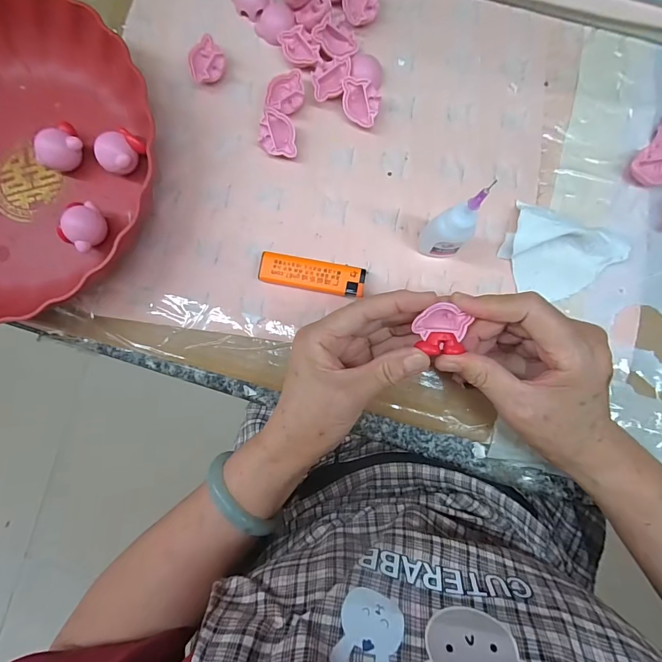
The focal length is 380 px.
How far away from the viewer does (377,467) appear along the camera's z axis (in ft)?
1.113

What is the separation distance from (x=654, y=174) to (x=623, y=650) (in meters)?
0.312

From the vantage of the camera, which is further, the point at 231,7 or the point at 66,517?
the point at 66,517

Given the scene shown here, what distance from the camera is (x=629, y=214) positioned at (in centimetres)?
29.0

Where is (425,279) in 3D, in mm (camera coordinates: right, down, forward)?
(74, -40, 292)

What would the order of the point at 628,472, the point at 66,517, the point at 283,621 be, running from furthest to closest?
the point at 66,517, the point at 628,472, the point at 283,621

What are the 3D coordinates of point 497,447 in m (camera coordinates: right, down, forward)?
(0.127, 0.089, 0.287)

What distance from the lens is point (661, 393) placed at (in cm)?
28.3

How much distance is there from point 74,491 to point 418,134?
1.390 meters

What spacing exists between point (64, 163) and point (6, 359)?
1676 mm

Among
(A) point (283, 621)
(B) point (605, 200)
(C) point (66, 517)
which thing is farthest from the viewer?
(C) point (66, 517)

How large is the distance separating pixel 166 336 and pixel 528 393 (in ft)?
0.855

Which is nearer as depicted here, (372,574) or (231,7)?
(372,574)

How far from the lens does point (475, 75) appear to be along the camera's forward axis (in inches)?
11.90

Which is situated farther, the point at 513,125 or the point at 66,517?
the point at 66,517

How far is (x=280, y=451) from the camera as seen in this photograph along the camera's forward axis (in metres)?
0.242

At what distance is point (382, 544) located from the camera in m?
0.222

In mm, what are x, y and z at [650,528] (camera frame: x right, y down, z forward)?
(197, 122, 231)

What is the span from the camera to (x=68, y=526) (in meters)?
1.149

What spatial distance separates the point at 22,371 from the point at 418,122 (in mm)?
1951

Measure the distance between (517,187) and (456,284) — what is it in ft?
0.298

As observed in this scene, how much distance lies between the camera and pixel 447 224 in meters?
0.243

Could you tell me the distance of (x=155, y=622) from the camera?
248mm
